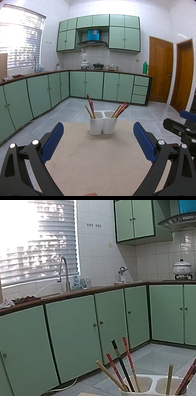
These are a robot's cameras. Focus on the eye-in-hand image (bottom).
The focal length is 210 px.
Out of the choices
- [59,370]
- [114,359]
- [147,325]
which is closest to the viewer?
[59,370]

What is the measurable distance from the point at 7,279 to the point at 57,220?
2.857 feet

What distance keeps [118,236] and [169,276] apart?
903mm

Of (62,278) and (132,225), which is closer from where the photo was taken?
(62,278)

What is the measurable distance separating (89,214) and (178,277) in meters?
1.391

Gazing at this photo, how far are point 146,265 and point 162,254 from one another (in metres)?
0.313

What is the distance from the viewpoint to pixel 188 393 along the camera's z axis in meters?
1.309

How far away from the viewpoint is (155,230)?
2469 millimetres

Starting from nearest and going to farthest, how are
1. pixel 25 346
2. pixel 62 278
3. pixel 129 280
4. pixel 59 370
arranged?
pixel 25 346
pixel 59 370
pixel 62 278
pixel 129 280

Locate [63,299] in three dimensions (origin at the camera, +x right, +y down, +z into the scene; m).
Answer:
(-0.278, 0.002, 1.714)

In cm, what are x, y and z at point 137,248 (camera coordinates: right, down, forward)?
(57.6, -77.7, 318.8)

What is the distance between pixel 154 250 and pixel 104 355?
69.62 inches

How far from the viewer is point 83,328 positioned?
1.824 meters

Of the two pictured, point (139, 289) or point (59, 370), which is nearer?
point (59, 370)

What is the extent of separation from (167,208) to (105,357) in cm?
212.2

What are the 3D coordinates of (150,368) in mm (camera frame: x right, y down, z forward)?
(482, 654, 1842)

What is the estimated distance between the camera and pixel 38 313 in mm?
1572

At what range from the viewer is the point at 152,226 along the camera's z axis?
2457 millimetres

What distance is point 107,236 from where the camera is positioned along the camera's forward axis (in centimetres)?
280.8

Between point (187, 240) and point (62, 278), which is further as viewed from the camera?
point (187, 240)

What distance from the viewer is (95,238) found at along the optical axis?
267.7cm

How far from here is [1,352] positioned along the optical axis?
135.3 cm

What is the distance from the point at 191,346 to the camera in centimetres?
216.4
